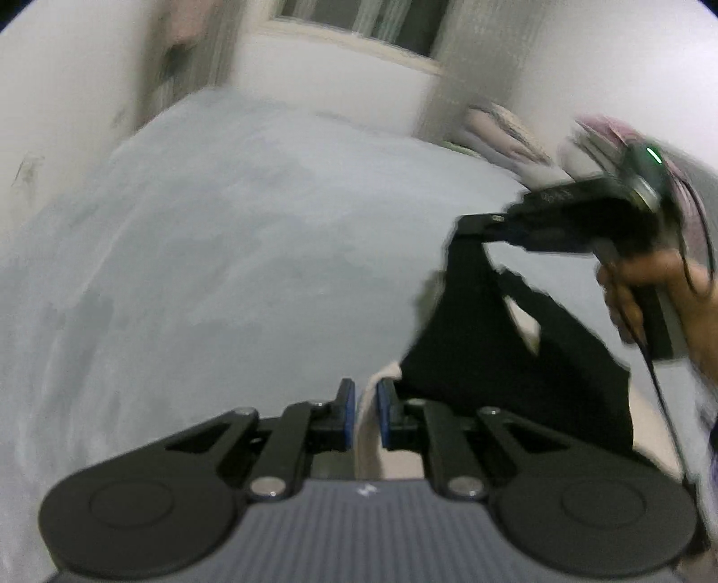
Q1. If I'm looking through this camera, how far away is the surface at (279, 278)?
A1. about 27.5 centimeters

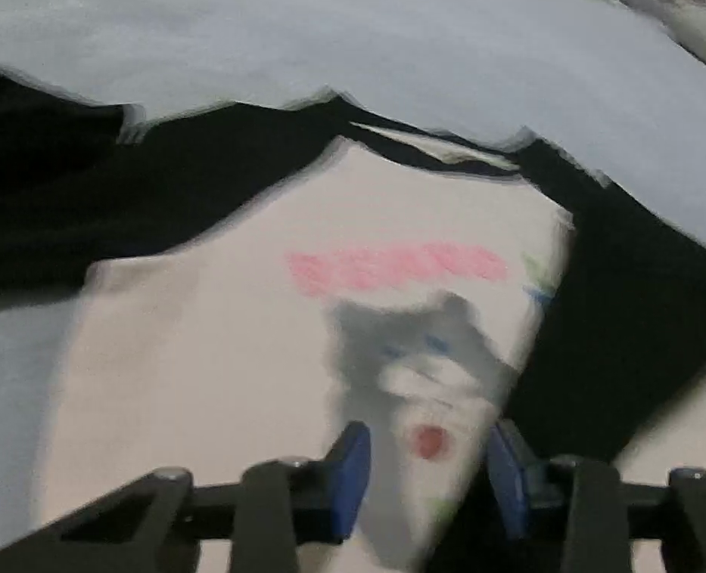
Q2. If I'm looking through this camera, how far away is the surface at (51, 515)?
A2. about 14.8 centimeters

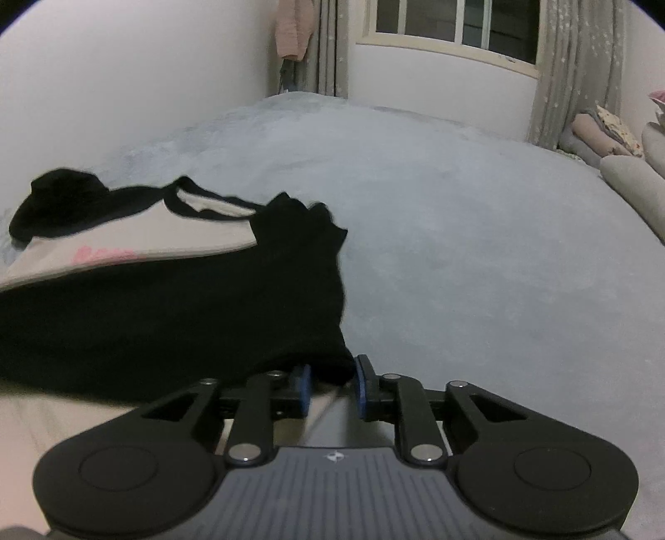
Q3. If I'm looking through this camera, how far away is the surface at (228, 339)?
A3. about 15.1 centimeters

